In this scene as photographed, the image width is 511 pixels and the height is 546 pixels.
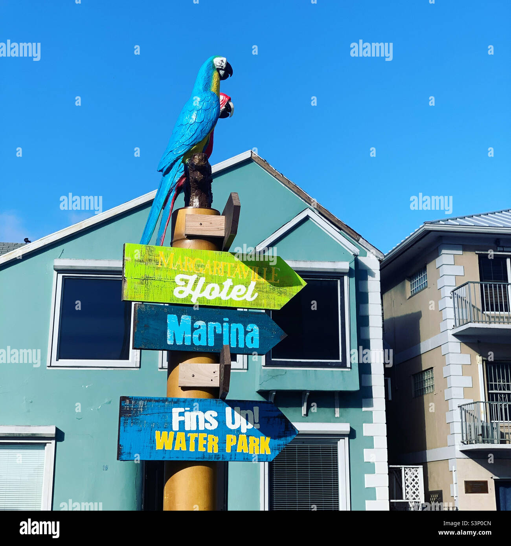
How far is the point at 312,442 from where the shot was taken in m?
13.2

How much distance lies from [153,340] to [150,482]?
921 cm

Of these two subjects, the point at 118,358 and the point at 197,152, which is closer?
the point at 197,152

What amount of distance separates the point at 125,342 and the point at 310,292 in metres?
4.05

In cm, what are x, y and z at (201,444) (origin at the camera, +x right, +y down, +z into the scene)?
(-42, 134, 503)

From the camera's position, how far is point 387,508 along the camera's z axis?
13.0 metres

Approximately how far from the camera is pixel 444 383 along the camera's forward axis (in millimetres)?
17234

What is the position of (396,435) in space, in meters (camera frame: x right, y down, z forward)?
(4.49, 5.21, 20.58)

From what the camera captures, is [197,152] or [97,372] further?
[97,372]

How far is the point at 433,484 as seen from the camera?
57.0ft

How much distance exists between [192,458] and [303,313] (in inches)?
350

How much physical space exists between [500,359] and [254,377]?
7758 millimetres

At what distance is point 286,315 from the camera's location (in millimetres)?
13633

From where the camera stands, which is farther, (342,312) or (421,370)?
(421,370)

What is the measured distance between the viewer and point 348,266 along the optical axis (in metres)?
14.0

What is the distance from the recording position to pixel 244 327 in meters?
5.45

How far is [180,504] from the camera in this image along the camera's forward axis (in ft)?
16.5

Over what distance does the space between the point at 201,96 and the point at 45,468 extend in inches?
322

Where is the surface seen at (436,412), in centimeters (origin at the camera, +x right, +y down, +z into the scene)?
(494, 381, 1758)

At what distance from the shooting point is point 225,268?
5.50 m
